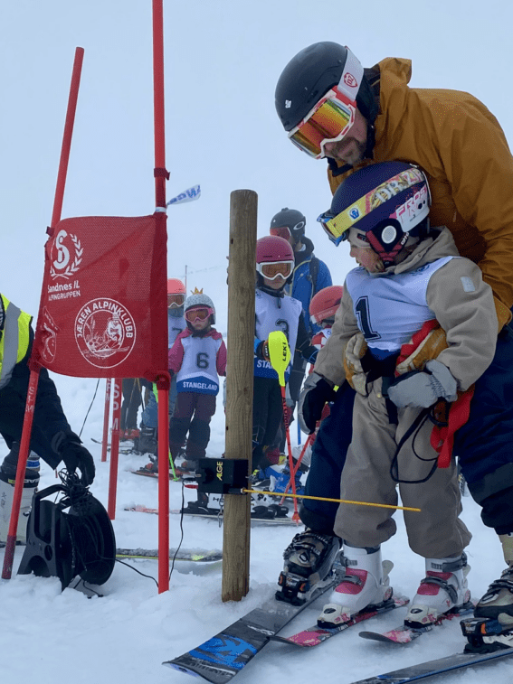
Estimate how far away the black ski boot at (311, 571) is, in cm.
263.9
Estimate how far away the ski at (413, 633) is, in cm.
227.5
